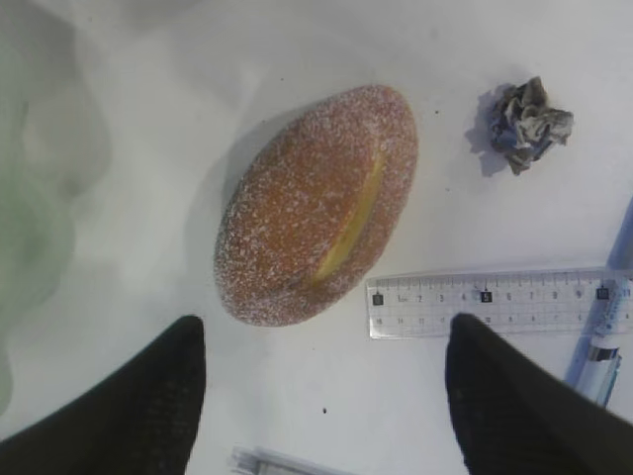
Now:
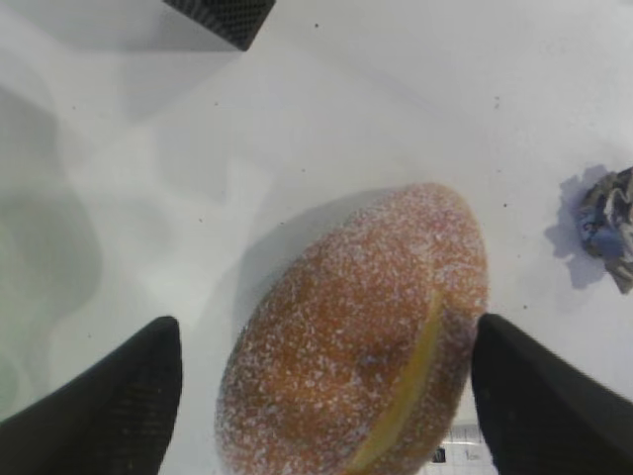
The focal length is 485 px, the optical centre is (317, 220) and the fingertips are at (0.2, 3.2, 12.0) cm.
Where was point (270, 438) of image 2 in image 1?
[260, 250]
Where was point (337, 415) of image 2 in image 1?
[308, 232]
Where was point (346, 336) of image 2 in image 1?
[316, 177]
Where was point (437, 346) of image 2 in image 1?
[379, 189]
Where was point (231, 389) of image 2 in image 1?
[231, 220]
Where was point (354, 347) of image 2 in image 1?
[321, 185]
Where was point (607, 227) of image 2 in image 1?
[508, 128]
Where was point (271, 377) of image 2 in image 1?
[262, 206]
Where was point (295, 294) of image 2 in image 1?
[279, 150]
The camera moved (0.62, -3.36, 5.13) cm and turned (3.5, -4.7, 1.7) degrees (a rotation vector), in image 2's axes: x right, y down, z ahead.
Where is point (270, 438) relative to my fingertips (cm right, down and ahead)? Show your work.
In image 1: (260, 250)
Lens distortion: small
Without the rotation = (260, 250) rotated by (-3.5, 4.7, -1.7) degrees = (301, 281)
Shift in y = 281 - 438 = -157 px
Pixels from centre = 281 - 220 = 61 px
Depth = (focal length * move down - pixels from centre * move ahead) / shift = (485 * (-3.36) - 61 * 5.13) / (-157) = (-1629.6 - 312.93) / (-157) = -1942.53 / (-157) = 12.4 cm
Right of the camera = (x - centre x) * depth / focal length = (270 - 317) * 12.4 / 485 = -1.2 cm
Down from the camera = (y - centre y) * depth / focal length = (438 - 220) * 12.4 / 485 = 5.6 cm
Offset = (right, down, depth) - fingertips = (-1.2, 5.6, 12.4) - (0.2, 3.2, 12.0) = (-1.4, 2.4, 0.4) cm
Would closing now pinch that exact spot? no
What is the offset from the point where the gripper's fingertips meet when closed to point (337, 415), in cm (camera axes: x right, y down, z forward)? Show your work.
In image 1: (308, 232)
Lens distortion: small
Without the rotation = (308, 232) rotated by (-3.5, 4.7, -1.7) degrees = (349, 261)
Shift in y = 261 - 415 = -154 px
Pixels from centre = 261 - 220 = 41 px
Depth = (focal length * move down - pixels from centre * move ahead) / shift = (485 * (-3.36) - 41 * 5.13) / (-154) = (-1629.6 - 210.33) / (-154) = -1839.93 / (-154) = 11.9 cm
Right of the camera = (x - centre x) * depth / focal length = (337 - 317) * 11.9 / 485 = 0.5 cm
Down from the camera = (y - centre y) * depth / focal length = (415 - 220) * 11.9 / 485 = 4.8 cm
Offset = (right, down, depth) - fingertips = (0.5, 4.8, 11.9) - (0.2, 3.2, 12.0) = (0.3, 1.6, -0.1) cm
Would closing now pinch that exact spot? maybe
